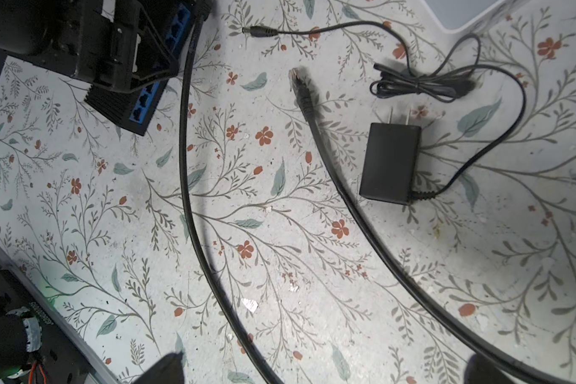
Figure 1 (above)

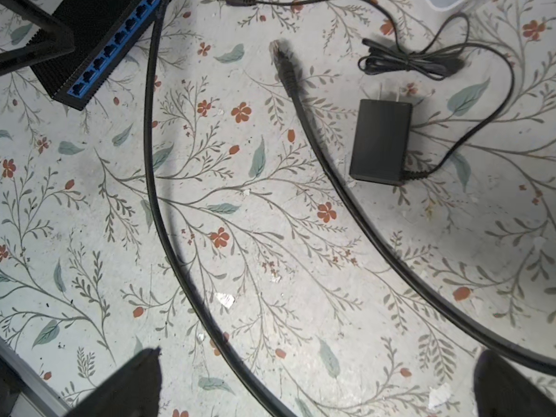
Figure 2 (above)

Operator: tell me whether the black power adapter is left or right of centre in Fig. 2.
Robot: right
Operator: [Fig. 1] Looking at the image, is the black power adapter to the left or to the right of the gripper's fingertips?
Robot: right
